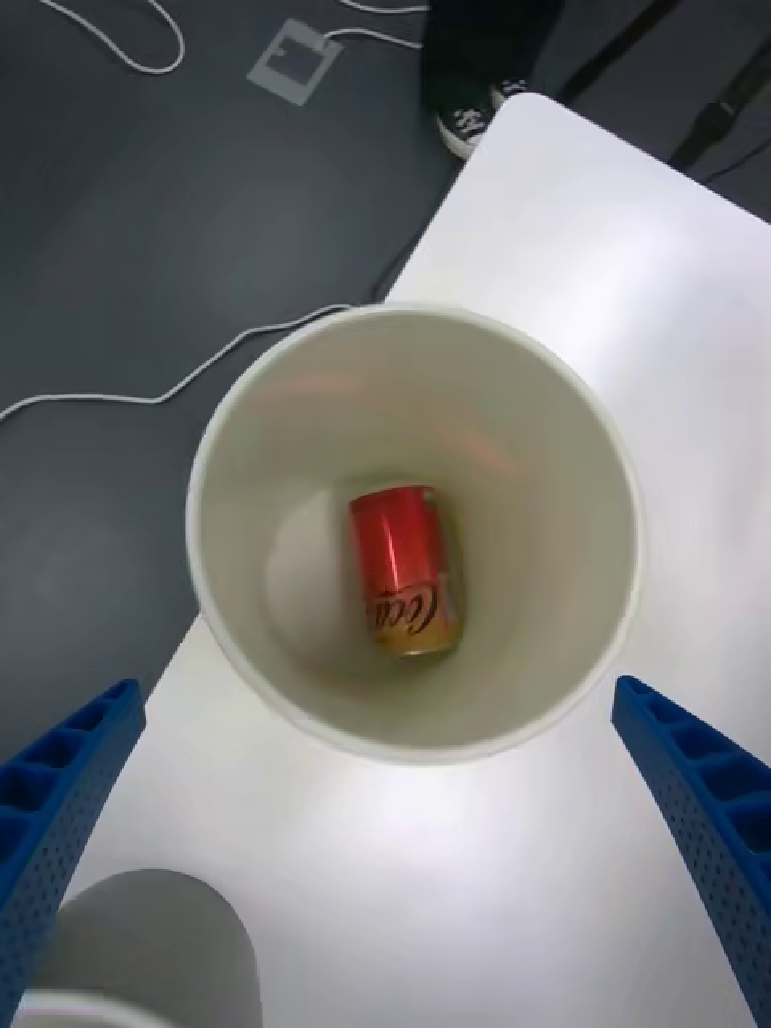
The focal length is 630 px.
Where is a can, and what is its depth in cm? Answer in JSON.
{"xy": [403, 571], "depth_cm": 42.9}
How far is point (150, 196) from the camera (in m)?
1.40
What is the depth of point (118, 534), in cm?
123.8
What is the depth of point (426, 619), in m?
0.42
